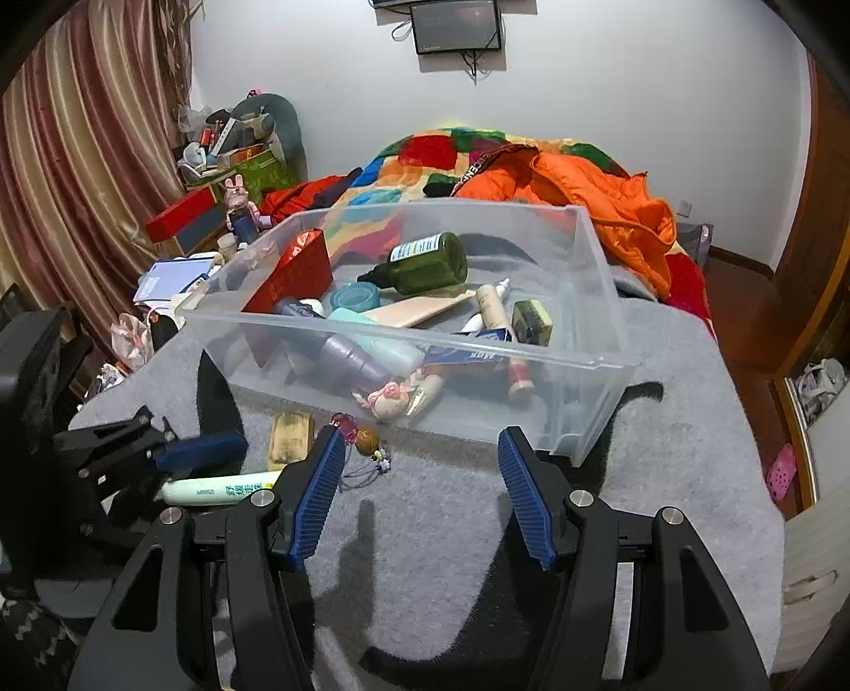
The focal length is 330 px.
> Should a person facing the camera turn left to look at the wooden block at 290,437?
no
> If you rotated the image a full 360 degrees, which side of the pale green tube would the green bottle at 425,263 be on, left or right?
right
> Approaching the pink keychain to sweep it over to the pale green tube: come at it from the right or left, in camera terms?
right
